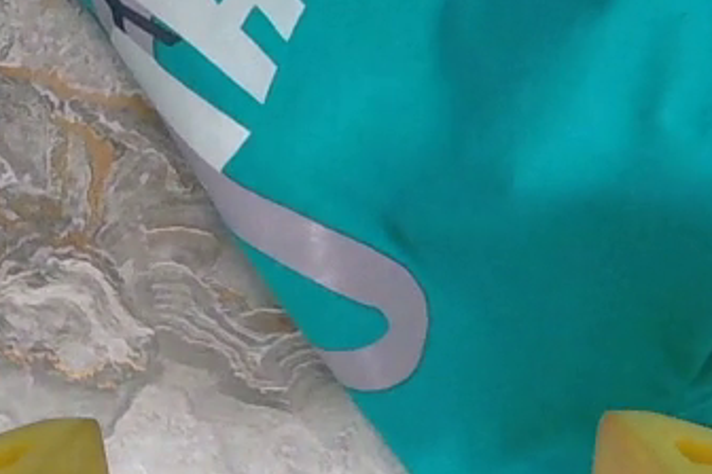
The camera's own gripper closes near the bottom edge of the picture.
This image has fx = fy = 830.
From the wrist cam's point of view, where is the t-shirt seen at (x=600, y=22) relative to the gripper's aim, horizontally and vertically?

About 55 mm right and 19 mm up.

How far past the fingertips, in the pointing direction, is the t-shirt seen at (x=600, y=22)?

The t-shirt seen at (x=600, y=22) is 106 mm ahead.

